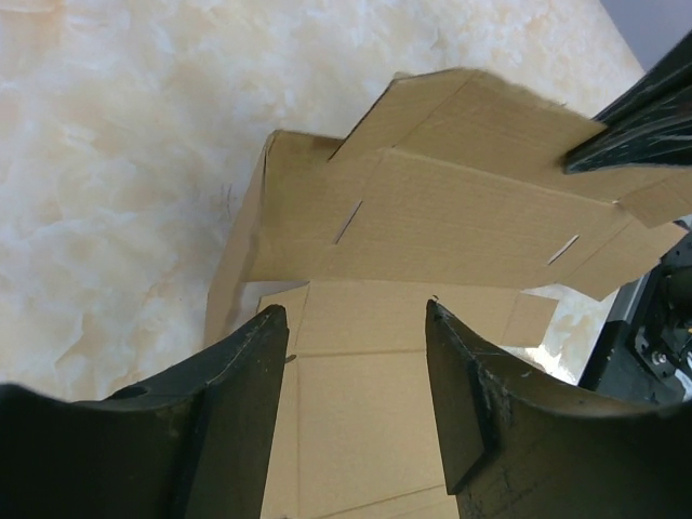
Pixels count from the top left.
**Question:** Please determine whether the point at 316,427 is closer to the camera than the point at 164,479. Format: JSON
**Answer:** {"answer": false}

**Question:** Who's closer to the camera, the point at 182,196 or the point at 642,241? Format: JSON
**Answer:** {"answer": "point at 182,196"}

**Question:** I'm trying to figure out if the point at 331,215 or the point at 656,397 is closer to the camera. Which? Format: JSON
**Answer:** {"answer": "point at 331,215"}

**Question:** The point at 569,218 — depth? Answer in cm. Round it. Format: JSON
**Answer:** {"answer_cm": 26}

